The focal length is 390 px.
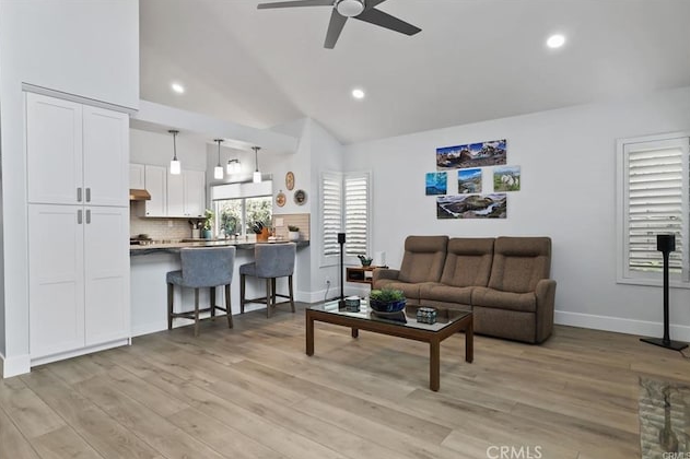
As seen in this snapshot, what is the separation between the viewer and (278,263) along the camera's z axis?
16.7ft

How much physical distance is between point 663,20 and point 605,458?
362 cm

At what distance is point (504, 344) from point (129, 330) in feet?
12.4

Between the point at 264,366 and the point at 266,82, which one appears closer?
the point at 264,366

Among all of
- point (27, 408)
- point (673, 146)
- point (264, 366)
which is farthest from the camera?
point (673, 146)

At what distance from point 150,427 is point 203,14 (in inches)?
163

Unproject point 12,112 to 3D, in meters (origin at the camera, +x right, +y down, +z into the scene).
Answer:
(-2.68, -0.95, 3.15)

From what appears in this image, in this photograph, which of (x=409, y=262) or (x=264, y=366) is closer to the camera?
(x=264, y=366)

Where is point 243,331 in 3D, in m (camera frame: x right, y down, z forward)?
(-1.16, 1.16, 4.45)

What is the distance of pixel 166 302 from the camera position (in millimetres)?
4530

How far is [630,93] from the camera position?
4292 millimetres

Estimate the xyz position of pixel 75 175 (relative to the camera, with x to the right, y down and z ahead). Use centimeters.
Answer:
(-242, -49, 351)

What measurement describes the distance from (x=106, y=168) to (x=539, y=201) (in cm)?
485

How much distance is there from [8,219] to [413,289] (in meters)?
3.94

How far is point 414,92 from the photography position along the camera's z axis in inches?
199

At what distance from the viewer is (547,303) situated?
4.01m

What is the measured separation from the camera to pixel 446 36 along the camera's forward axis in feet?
13.4

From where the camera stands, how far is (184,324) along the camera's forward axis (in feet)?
15.4

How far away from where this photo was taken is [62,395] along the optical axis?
2780 millimetres

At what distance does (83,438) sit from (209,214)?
19.0 ft

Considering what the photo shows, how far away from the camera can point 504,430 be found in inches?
90.5

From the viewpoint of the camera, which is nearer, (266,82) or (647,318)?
(647,318)

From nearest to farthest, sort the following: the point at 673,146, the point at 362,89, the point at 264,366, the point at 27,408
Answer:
1. the point at 27,408
2. the point at 264,366
3. the point at 673,146
4. the point at 362,89
